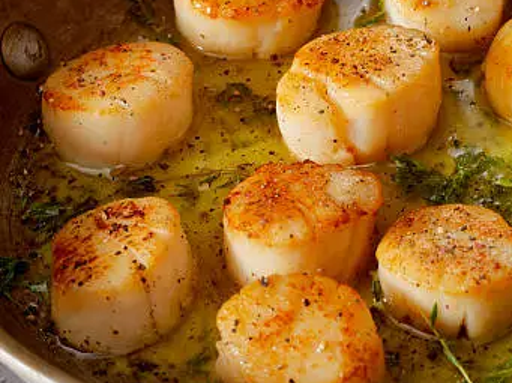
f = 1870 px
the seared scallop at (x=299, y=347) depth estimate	45 cm
